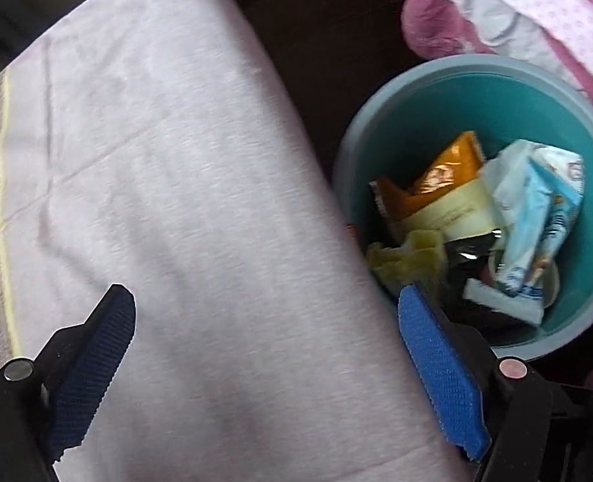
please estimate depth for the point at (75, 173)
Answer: Estimated at 0.27 meters.
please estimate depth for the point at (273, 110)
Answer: Estimated at 0.25 meters.
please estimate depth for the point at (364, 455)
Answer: Estimated at 0.18 meters.
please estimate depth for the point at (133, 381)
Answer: Estimated at 0.22 meters.
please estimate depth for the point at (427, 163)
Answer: Estimated at 0.37 meters.
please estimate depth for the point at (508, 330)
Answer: Estimated at 0.29 meters.
